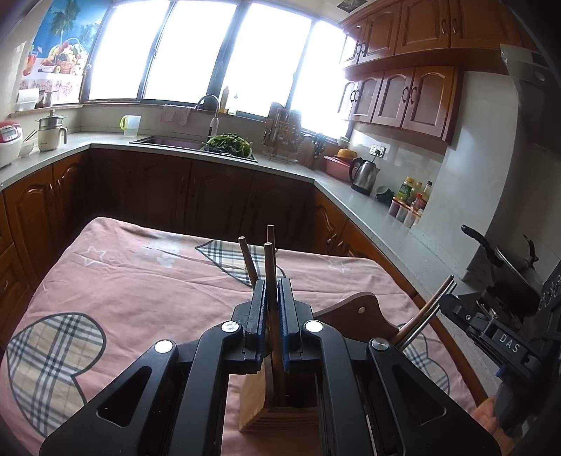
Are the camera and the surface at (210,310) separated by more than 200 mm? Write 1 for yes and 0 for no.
1
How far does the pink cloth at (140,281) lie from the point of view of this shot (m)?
I'd estimate 0.314 m.
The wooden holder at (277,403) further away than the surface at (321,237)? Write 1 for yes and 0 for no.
0
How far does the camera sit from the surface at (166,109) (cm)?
Its depth is about 134.0 cm.
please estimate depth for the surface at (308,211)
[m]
About 1.256 m from the camera.
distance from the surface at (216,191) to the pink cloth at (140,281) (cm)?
94.9 cm or so.
